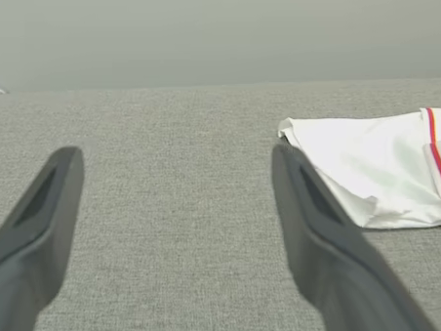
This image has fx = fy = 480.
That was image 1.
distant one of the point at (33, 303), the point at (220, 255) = The point at (220, 255)
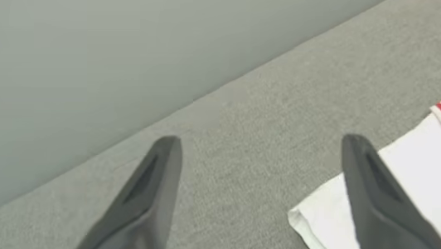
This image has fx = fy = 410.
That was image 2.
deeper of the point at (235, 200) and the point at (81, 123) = The point at (81, 123)
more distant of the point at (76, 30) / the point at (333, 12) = The point at (333, 12)
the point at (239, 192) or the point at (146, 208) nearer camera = The point at (146, 208)
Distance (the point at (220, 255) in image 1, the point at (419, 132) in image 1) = 0.182 meters
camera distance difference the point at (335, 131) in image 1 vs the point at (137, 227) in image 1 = 0.083 meters
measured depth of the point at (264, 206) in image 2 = 0.259 meters
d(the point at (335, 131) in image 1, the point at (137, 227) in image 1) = 0.175 meters
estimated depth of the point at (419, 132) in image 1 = 0.363 meters
